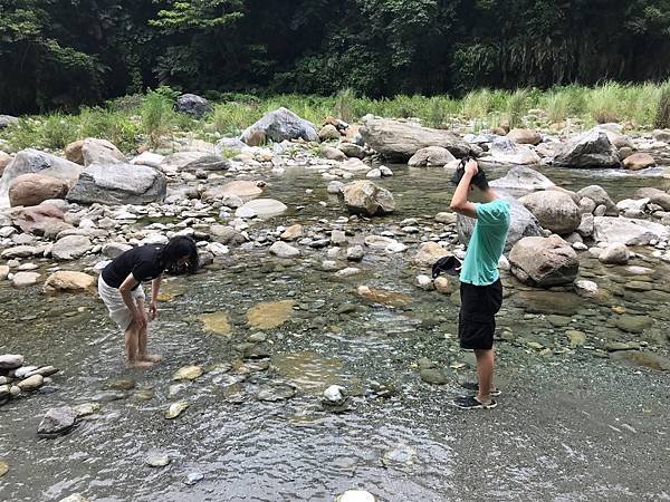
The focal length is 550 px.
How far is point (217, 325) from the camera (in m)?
5.05
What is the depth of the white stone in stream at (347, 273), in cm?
630.1
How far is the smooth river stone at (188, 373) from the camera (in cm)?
412.5
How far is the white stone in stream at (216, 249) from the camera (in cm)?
721.5
